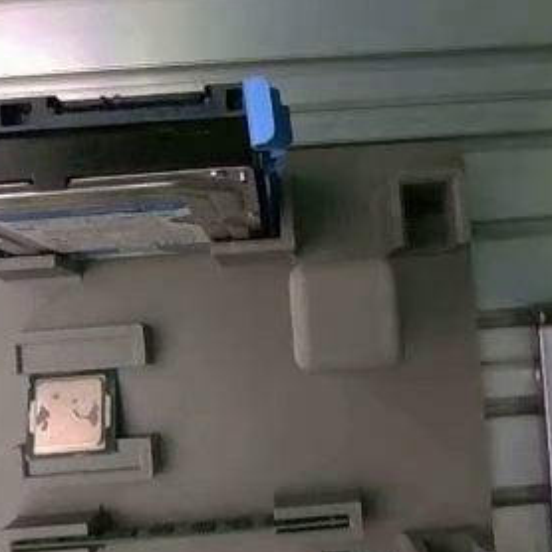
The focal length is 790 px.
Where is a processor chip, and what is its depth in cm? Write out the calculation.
Location: (70, 414)
Edges: (28, 418), (111, 413)
Size in pixels = sqrt((111 - 28)**2 + (418 - 413)**2) = 83 px
Real size ~ 3.5 cm
Distance from the camera = focal length * real size / size in pixels = 790 * 3.5 / 83 = 33.3 cm
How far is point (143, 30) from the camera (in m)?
0.352
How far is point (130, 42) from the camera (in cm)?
35.1
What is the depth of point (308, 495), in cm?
33.1
